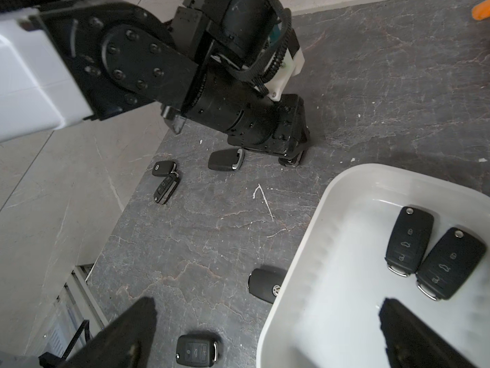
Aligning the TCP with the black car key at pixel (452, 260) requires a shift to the right.
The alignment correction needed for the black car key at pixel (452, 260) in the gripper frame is 17 centimeters right and 8 centimeters down.
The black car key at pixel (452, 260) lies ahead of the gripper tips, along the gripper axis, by 10 centimeters.
